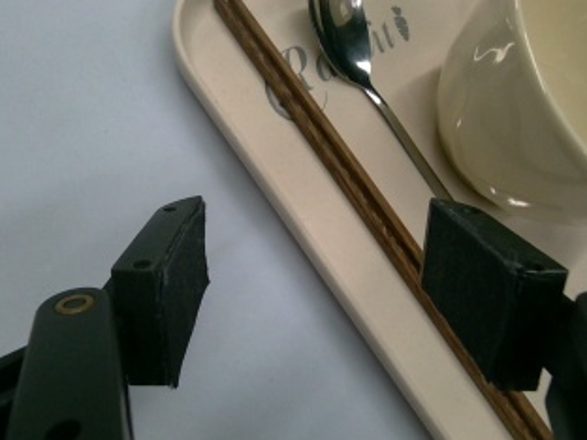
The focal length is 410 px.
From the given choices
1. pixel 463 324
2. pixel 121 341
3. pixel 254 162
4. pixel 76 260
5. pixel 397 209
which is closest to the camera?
pixel 121 341

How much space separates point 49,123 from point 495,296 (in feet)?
0.443

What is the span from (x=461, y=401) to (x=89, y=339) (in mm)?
154

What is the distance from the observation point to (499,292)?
0.252ft

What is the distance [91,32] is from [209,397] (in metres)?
0.132

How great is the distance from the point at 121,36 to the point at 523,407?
0.216 meters

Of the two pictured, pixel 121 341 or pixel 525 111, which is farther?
pixel 525 111

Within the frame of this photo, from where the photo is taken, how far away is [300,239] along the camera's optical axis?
5.91 inches

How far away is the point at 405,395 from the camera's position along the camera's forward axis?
0.152 meters

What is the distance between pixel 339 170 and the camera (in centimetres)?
16.6

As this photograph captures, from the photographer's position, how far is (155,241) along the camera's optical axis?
0.263 feet

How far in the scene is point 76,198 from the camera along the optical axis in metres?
0.126

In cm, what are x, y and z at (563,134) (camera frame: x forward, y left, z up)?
(13.1, -8.4, 2.7)

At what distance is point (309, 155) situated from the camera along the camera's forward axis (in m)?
0.166

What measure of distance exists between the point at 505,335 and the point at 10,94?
15.0 cm

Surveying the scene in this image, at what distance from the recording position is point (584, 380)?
6.3cm

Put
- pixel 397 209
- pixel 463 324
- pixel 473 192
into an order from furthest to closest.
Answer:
pixel 473 192 → pixel 397 209 → pixel 463 324

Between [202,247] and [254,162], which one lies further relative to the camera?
[254,162]

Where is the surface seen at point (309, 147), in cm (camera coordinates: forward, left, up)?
(16.7, -0.6, 2.9)

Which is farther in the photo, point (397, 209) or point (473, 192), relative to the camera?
point (473, 192)

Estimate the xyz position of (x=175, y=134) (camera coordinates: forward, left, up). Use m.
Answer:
(0.146, 0.043, 0.031)

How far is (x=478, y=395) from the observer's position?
17.0 cm
